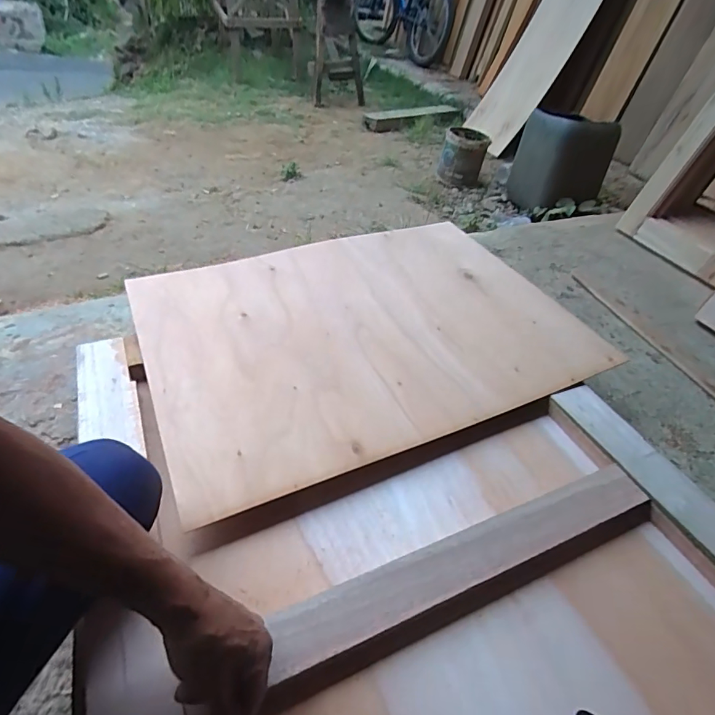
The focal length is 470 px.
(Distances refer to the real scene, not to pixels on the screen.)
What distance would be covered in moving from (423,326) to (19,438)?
0.643 meters

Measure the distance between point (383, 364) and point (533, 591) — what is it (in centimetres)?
37.9

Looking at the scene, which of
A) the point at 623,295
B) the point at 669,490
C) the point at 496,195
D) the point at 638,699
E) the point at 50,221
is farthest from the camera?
the point at 496,195

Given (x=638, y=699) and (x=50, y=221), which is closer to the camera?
(x=638, y=699)

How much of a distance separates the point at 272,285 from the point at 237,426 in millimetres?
328

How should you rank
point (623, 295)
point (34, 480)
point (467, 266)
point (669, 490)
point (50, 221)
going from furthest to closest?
point (50, 221)
point (623, 295)
point (467, 266)
point (669, 490)
point (34, 480)

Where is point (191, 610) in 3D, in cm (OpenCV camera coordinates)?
(-13.1, 19.9, 36.6)

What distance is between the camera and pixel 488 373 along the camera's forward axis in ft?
2.541

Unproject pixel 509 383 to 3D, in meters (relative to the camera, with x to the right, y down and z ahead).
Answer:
(0.246, 0.041, 0.757)

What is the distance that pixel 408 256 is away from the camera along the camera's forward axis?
39.08 inches

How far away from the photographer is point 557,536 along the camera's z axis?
0.554 m

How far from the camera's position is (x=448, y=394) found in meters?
0.733

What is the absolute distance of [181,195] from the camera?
1.714 metres

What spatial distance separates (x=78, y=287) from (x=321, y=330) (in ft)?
2.592

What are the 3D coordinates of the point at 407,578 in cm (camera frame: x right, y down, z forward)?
(5.4, 24.0, 50.7)

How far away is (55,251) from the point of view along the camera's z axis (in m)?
1.298

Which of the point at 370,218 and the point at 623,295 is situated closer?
the point at 623,295

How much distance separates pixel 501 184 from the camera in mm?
1970

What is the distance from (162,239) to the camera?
4.585 feet

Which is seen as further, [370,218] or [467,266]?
[370,218]

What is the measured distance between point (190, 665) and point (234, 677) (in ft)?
0.125

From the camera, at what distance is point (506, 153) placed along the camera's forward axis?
7.152ft

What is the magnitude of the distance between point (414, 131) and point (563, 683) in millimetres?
2450
